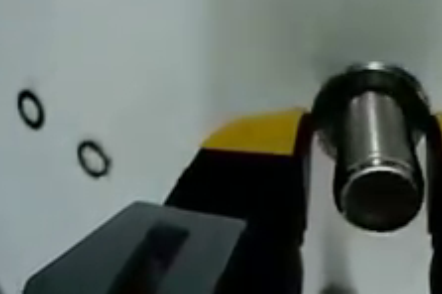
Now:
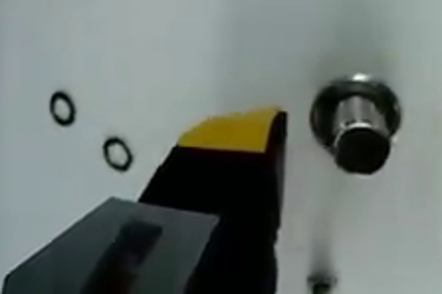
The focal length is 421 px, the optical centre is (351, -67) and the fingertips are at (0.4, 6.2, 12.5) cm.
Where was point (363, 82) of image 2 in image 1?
[379, 72]
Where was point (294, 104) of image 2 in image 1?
[305, 101]
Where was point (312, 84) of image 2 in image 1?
[316, 78]
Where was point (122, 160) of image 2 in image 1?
[98, 165]
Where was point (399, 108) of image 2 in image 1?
[424, 96]
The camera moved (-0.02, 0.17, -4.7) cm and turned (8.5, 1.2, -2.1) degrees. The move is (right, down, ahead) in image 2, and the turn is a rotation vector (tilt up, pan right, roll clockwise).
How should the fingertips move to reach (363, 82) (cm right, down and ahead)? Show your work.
Same point in image 1: (379, 72)
Lens distortion: small
Without the rotation = (379, 72) rotated by (-8.5, -1.2, 2.1) degrees = (365, 146)
Shift in y = 146 - 82 = 64 px
Pixels from centre = 146 - (-67) = 213 px
Depth = (focal length * move down - pixels from centre * move ahead) / shift = (421 * 0.17 - 213 * (-4.7)) / 64 = (71.57 - (-1001.1)) / 64 = 1072.67 / 64 = 16.8 cm
Right of the camera: about 0.5 cm
Down from the camera: about 6.2 cm
Offset = (right, down, depth) - fingertips = (0.5, 6.2, 16.8) - (0.4, 6.2, 12.5) = (0.1, 0.0, 4.3) cm
Would closing now pinch that exact spot? no
